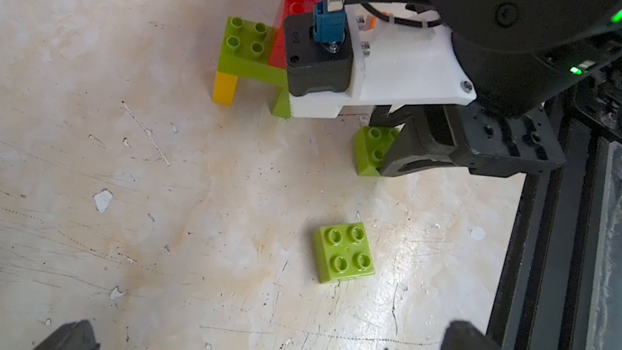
For a person standing opposite the camera and facing it, which side of the lime-green lego brick at (341, 242) is the green brick at (247, 37) on from their point of view, left or right?
Answer: right
Turned a quarter turn counterclockwise, would the yellow leg at (225, 86) sit above the lime-green lego brick at (341, 242) in the picture?
Answer: no
